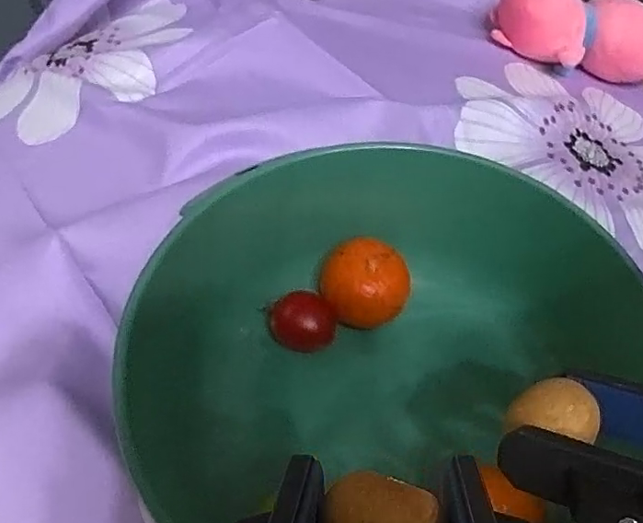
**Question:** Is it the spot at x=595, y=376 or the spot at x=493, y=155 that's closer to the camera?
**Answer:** the spot at x=595, y=376

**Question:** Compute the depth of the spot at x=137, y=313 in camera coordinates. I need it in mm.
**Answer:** 195 millimetres

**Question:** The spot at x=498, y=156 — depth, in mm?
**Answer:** 375 millimetres

